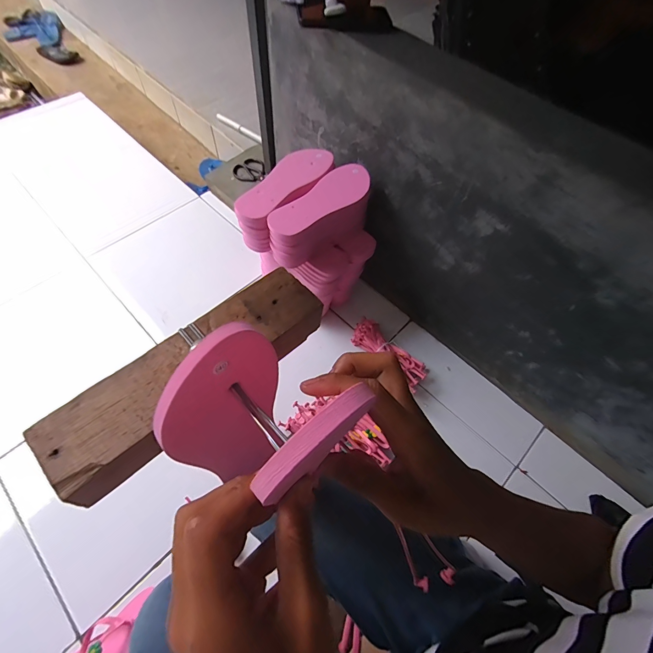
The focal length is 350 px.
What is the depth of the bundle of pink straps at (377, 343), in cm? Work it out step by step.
Edges: (356, 325), (424, 379)
Physical span ~ 21.4 cm
Apparent span = sqrt((424 - 356)**2 + (379 - 325)**2) = 87 px
Depth = focal length * physical span / apparent span = 350 * 21.4 / 87 = 86.1 cm
